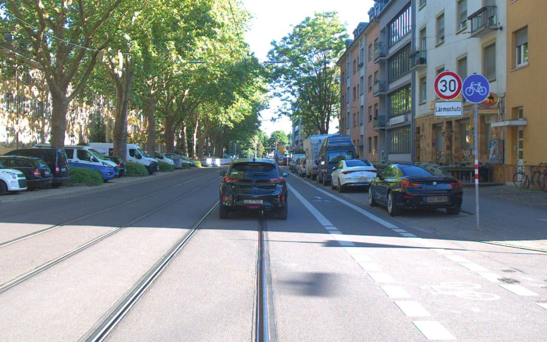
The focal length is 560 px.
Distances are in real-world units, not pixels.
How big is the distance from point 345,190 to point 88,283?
1956 cm

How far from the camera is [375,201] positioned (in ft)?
59.0

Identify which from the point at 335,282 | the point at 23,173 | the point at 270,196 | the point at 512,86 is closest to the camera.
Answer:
the point at 335,282

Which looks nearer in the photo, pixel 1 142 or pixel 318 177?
pixel 318 177

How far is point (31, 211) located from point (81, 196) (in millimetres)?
5772

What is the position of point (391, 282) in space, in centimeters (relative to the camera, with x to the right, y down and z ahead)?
(147, 133, 701)

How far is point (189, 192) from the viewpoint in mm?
23952

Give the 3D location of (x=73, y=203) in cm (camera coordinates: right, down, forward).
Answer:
(-657, 100, 1831)

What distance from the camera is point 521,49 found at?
2400 cm

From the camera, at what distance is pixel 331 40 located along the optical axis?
7005 centimetres

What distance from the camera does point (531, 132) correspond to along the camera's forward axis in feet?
73.7

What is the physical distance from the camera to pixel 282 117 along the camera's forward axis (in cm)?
6942

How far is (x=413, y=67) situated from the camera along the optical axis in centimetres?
3751

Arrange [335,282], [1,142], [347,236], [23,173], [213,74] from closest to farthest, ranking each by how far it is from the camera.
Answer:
1. [335,282]
2. [347,236]
3. [23,173]
4. [1,142]
5. [213,74]

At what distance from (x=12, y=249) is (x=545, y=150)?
19.1 m

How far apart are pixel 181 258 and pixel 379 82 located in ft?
135

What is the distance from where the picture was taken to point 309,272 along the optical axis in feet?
24.7

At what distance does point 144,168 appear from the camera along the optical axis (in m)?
42.4

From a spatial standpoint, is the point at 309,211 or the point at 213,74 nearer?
the point at 309,211

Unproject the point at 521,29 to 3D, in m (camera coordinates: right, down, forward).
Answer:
(10.52, -5.71, 23.50)

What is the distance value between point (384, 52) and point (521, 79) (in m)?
27.1

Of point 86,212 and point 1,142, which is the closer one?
point 86,212

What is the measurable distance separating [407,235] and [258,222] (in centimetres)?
359
